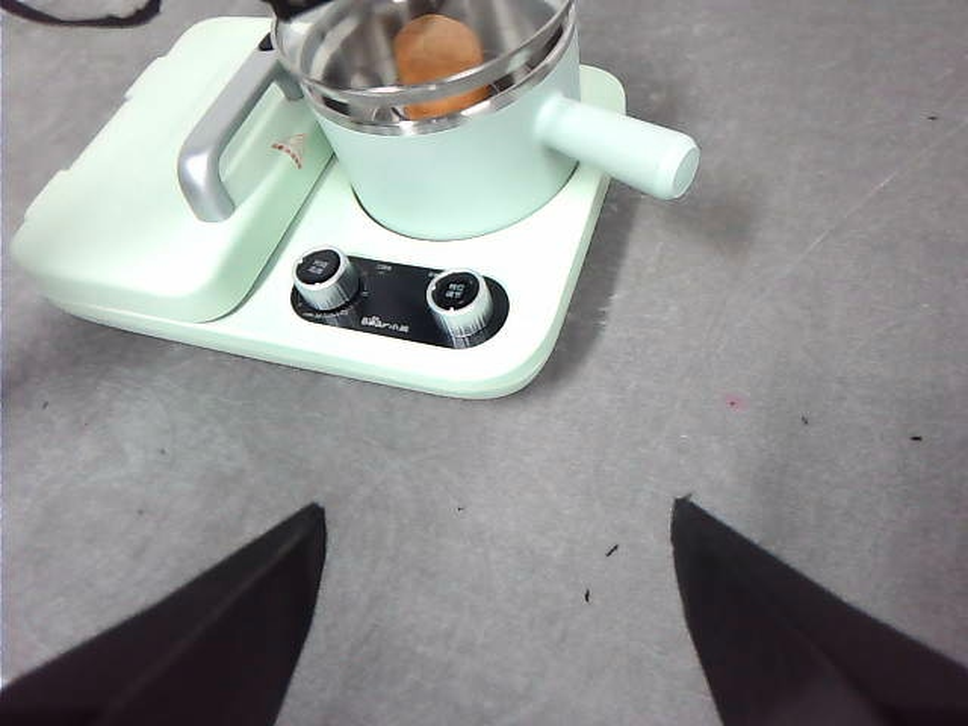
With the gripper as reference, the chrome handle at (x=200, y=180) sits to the left.
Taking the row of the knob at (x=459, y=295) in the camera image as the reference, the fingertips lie below it.
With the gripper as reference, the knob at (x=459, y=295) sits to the left.
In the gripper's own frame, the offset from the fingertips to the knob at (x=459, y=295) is 20 mm left, 26 mm down and 246 mm forward.
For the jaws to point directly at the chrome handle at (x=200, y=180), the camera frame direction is up.
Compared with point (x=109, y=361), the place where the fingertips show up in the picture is lower.
